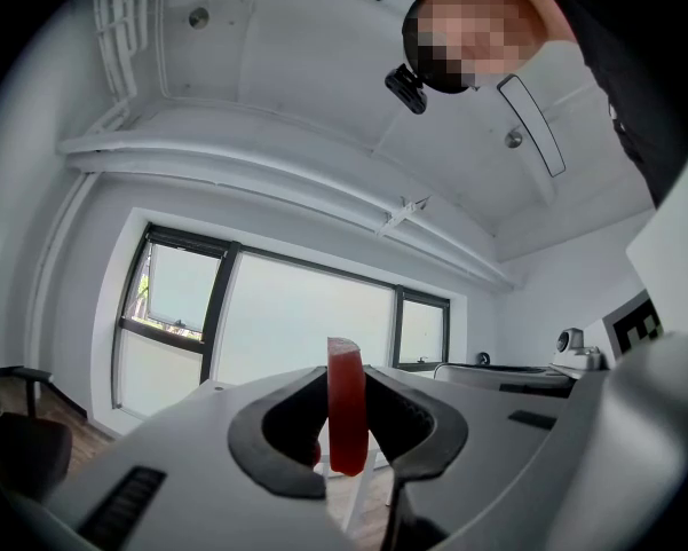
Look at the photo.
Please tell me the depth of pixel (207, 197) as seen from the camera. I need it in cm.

Its depth is about 103.8 centimeters.

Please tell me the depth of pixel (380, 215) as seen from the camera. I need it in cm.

Its depth is about 119.9 centimeters.

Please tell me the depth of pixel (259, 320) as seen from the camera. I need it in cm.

Its depth is about 131.3 centimeters.

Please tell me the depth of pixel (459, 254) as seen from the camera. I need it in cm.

Its depth is about 151.3 centimeters.

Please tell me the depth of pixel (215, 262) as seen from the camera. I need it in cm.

Its depth is about 130.2 centimeters.

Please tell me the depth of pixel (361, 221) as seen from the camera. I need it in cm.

Its depth is about 122.7 centimeters.

